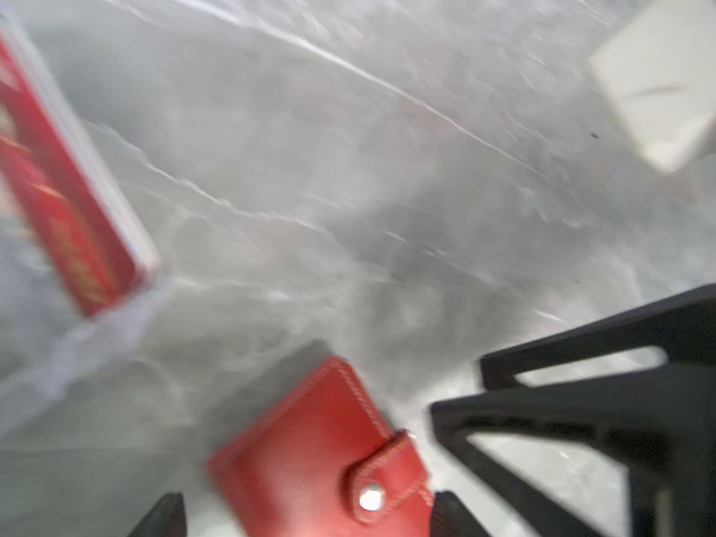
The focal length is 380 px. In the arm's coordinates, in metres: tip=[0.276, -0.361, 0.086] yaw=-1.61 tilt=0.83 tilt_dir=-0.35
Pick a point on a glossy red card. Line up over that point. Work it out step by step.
Glossy red card: at (53, 176)
Spot straight below the gripper: (254, 481)
Error right in the picture ≈ -0.077 m
Error up in the picture ≈ 0.088 m
Picture right, in the arm's axes = (cos(yaw), sin(yaw)) = (cos(-1.61), sin(-1.61)) = (-0.039, -0.999)
Picture up, in the arm's axes = (-sin(yaw), cos(yaw)) = (0.999, -0.039)
Move = error right * picture right + error up * picture up = -0.077 * (-0.039, -0.999) + 0.088 * (0.999, -0.039) = (0.091, 0.073) m
New position = tip + move = (0.276, -0.361) + (0.091, 0.073) = (0.367, -0.288) m
Length of the move = sqrt(0.091^2 + 0.073^2) = 0.117 m
Lined up to begin with (within 0.02 m)? 0.117 >= 0.02, so no
